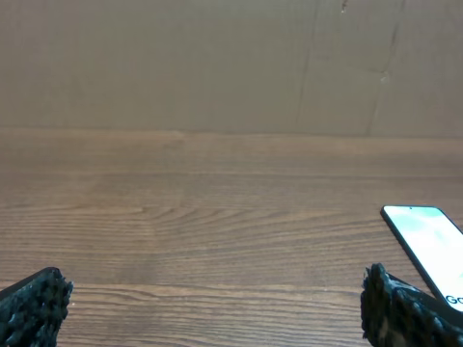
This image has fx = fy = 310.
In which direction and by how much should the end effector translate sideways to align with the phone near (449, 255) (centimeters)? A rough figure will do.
right: 25
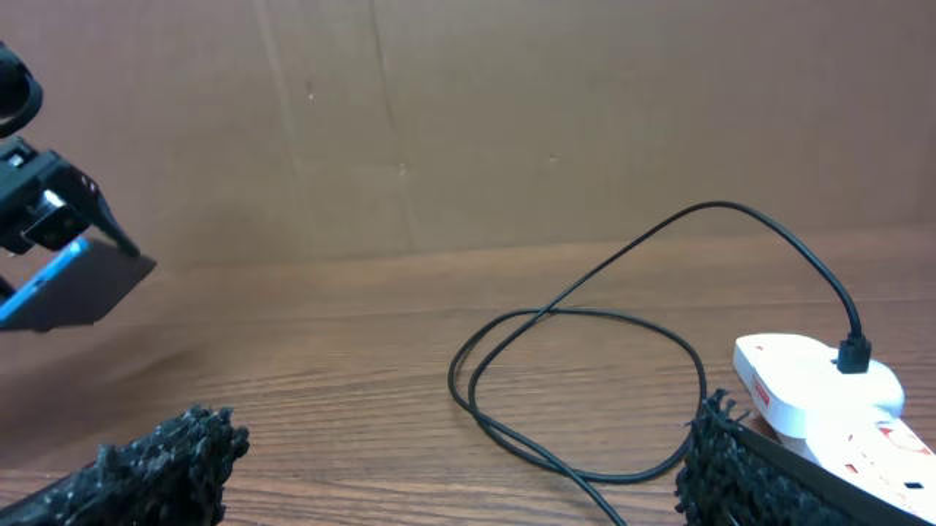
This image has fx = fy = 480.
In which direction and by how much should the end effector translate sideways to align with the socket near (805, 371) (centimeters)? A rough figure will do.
right: 20
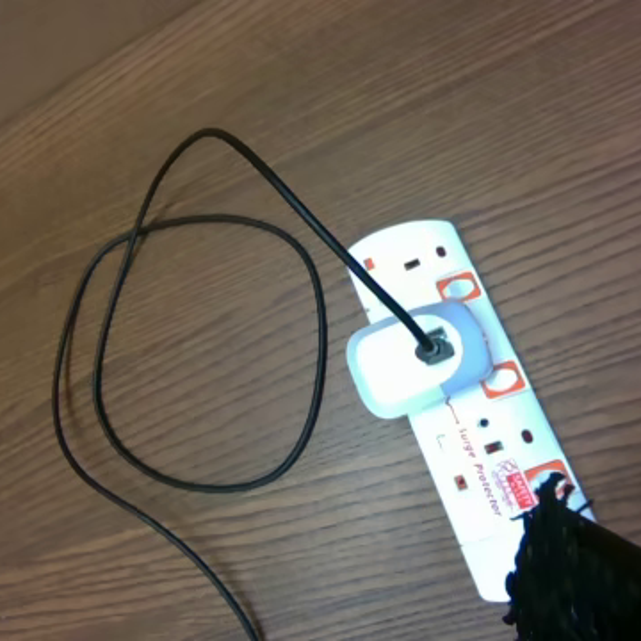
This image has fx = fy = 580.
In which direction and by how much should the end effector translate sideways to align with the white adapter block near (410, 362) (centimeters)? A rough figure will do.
right: 8
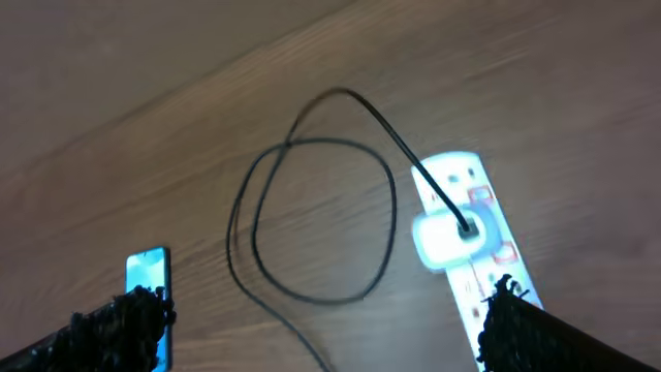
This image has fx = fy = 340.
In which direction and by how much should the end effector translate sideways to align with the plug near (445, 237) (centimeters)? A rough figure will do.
right: 10
